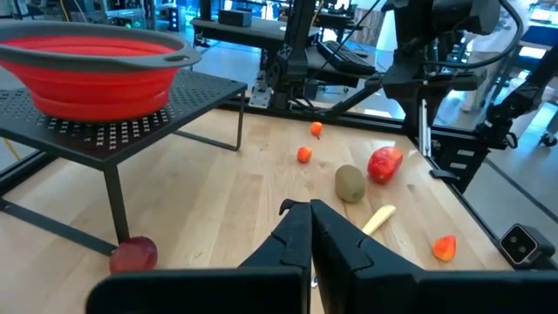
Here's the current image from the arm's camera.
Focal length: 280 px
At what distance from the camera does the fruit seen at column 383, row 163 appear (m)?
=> 0.531
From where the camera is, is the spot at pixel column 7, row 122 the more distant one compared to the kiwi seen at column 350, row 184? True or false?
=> false
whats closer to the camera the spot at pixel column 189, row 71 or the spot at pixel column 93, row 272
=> spot at pixel column 93, row 272
